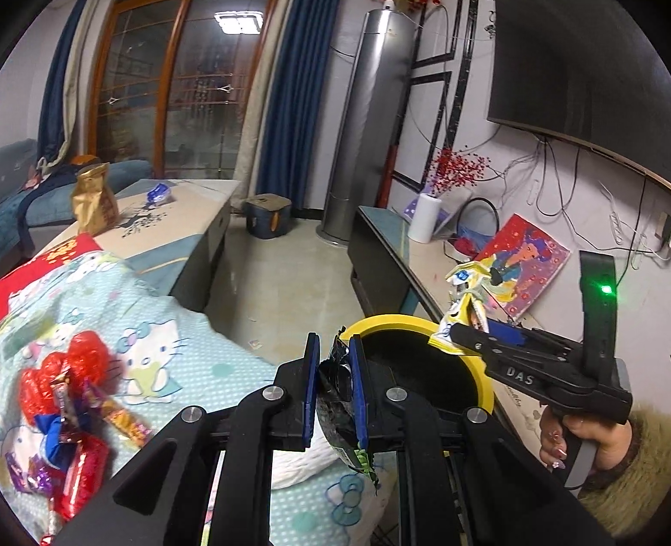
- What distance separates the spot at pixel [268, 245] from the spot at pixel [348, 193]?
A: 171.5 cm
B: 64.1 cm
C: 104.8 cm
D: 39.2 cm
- B
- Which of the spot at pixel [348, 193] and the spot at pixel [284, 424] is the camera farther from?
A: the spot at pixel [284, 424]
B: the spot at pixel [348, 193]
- B
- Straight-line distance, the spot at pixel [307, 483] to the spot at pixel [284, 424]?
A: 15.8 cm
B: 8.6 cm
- A
